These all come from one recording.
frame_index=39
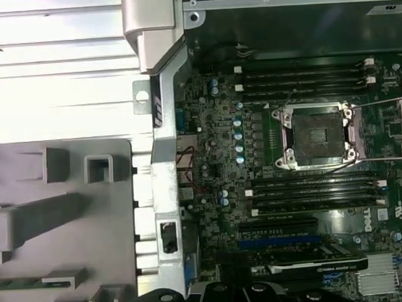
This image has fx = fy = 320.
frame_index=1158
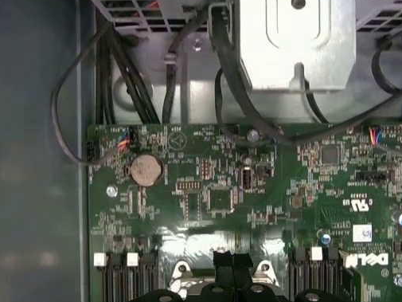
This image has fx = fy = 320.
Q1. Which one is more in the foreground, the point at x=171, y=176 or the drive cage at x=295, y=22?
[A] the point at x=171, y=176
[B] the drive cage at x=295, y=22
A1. B

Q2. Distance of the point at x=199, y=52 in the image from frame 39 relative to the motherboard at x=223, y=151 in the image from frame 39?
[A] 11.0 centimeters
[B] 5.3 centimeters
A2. A

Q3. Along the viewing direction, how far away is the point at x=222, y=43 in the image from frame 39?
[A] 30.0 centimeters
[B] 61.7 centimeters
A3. A

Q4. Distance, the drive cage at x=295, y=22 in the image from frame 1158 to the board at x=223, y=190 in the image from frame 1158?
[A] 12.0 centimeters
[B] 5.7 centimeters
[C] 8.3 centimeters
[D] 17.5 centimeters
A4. A

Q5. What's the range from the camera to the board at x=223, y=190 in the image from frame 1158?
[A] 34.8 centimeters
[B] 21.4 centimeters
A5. B

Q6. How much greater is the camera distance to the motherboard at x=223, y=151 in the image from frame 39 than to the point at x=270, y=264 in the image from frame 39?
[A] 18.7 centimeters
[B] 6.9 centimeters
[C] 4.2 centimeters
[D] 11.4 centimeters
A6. B

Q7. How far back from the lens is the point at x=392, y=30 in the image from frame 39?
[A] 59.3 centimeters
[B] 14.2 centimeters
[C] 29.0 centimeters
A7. C

